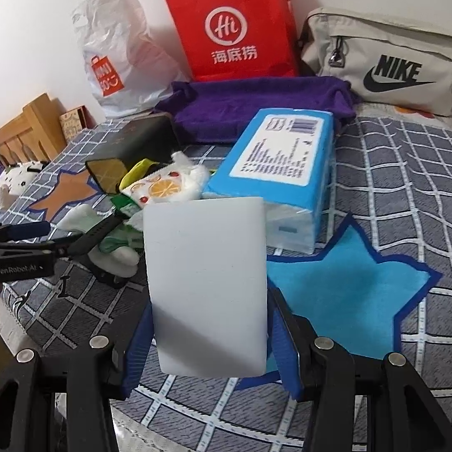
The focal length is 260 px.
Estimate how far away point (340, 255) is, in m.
0.19
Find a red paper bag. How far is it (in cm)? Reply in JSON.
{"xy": [232, 19], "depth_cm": 36.7}
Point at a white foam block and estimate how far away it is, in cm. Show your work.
Pixel: (205, 249)
Endpoints: (149, 291), (266, 286)
Apparent span = sqrt((266 - 149)^2 + (291 - 286)^2) = 117 px
True span ≈ 4.9 cm
Depth = focal length * true span / apparent span = 260 * 4.9 / 117 = 10.9 cm
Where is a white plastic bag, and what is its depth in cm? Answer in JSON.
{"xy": [130, 74], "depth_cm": 45.8}
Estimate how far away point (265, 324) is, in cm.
9.7
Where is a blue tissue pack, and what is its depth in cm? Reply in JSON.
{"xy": [279, 158], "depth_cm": 20.4}
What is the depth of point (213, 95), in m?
0.49
